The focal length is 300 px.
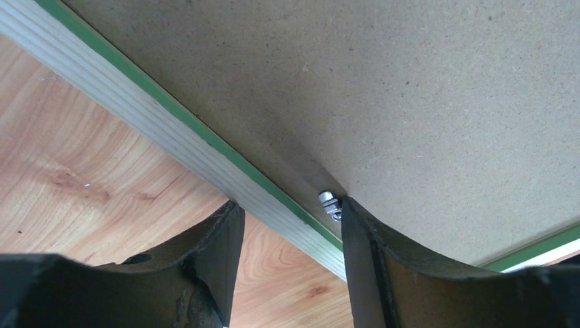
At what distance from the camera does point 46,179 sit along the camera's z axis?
0.448 ft

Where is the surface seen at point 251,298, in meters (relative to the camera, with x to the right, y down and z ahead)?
(-0.033, 0.099, 0.221)

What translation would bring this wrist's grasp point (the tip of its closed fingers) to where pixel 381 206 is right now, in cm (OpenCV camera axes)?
(4.8, 0.4, 0.9)

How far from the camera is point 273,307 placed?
232 mm

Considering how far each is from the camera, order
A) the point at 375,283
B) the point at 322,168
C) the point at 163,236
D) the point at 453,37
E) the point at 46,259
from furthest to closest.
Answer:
the point at 163,236 > the point at 322,168 > the point at 453,37 > the point at 375,283 > the point at 46,259

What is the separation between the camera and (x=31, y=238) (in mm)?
159

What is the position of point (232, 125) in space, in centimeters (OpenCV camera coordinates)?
(-2.5, -1.7, 11.9)

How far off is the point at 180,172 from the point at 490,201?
16.7cm

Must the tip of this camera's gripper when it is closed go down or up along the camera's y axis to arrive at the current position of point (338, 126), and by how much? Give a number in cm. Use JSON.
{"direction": "up", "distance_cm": 3.4}

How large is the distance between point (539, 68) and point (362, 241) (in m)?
0.099

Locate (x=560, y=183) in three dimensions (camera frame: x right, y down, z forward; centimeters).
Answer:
(14.5, 0.9, 15.9)

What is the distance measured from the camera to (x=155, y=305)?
5.3 centimetres

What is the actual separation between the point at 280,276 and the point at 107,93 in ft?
0.520

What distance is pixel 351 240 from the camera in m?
0.114

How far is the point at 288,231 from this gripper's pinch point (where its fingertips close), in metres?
0.015

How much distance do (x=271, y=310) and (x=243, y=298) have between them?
0.030m

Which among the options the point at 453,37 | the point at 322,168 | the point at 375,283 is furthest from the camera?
the point at 322,168

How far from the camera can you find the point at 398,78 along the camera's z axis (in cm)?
11.1

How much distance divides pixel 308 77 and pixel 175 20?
47 mm

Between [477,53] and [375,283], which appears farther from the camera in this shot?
[477,53]

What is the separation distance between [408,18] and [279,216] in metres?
0.096

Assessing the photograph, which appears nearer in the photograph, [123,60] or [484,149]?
[123,60]

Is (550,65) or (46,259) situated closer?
(46,259)

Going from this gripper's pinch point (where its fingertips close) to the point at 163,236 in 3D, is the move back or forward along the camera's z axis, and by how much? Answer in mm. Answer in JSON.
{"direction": "forward", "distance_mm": 20}

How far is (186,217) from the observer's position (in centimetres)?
16.2

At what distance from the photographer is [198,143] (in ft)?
0.364

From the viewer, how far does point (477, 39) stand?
105mm
